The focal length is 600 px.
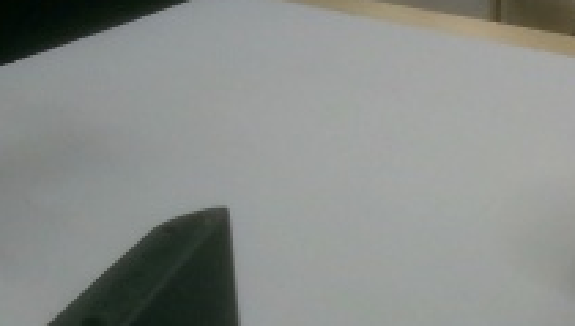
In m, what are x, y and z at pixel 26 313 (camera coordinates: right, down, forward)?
(-0.118, 0.070, 0.297)

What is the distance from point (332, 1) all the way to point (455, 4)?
204.1cm

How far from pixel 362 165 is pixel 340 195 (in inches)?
1.31

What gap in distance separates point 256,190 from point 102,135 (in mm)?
144

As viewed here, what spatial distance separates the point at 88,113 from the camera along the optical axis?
18.89 inches

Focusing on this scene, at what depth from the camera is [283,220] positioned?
1.066 feet

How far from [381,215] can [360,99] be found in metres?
0.142

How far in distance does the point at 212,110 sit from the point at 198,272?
1.233 ft

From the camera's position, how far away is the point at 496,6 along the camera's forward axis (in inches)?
71.35

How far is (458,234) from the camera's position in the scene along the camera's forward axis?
0.288 metres

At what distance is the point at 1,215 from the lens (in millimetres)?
375

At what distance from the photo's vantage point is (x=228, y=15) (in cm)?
63.7

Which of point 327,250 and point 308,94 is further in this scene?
point 308,94

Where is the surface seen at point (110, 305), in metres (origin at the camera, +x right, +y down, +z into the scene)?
(-0.020, 0.017, 0.072)

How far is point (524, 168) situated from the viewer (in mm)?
325

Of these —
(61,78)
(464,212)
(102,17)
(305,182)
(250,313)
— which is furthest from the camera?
(102,17)

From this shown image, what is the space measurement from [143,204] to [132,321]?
0.299 m

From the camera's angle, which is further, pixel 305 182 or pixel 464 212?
pixel 305 182

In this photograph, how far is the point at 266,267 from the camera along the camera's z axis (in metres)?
0.294

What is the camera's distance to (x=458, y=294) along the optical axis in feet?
0.829

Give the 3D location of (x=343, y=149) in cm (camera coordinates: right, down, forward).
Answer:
(3.6, -0.9, 37.9)

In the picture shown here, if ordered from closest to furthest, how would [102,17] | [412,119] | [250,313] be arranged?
[250,313], [412,119], [102,17]

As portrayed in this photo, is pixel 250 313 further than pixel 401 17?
No
